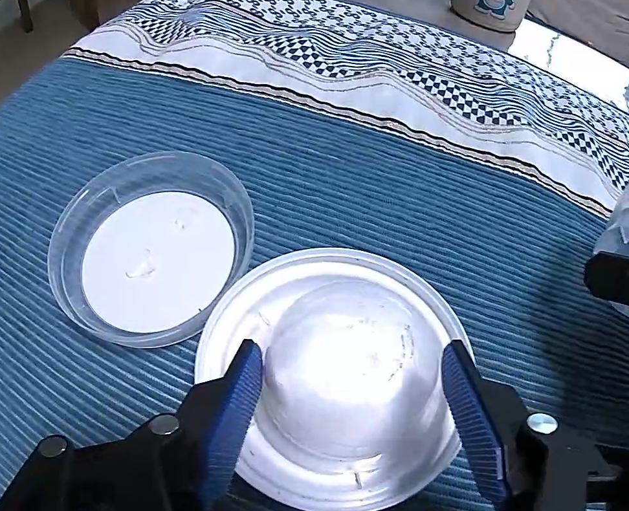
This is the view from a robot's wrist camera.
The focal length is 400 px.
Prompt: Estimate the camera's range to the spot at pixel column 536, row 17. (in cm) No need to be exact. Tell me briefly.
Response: Approximately 131 cm.

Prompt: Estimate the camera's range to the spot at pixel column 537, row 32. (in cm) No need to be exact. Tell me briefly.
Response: Approximately 37 cm.

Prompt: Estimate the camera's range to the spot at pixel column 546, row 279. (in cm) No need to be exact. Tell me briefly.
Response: Approximately 17 cm.

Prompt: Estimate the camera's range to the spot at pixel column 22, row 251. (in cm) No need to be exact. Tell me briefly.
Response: Approximately 16 cm.

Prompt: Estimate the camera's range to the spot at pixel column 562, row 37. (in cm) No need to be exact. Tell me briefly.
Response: Approximately 38 cm.

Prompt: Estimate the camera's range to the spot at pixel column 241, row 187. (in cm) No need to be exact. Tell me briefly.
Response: Approximately 18 cm.

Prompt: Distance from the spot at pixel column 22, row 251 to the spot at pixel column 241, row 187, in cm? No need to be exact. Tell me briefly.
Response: My estimate is 12 cm.

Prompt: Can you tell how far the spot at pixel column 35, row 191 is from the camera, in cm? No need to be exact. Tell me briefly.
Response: Roughly 18 cm.

